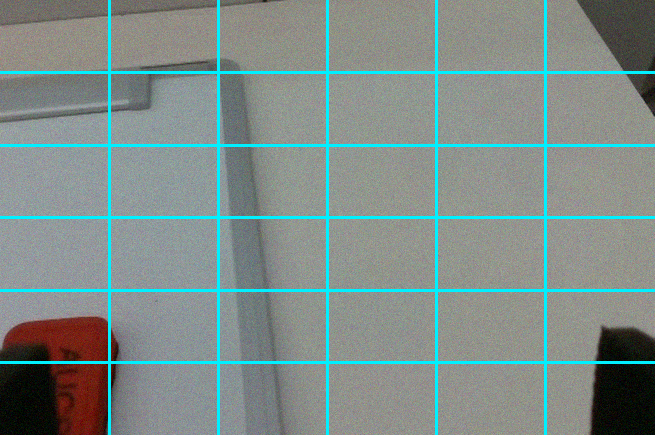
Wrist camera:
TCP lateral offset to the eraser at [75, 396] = 4.6 in to the left
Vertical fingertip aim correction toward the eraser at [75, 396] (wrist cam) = down
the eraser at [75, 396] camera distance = 15.3 in
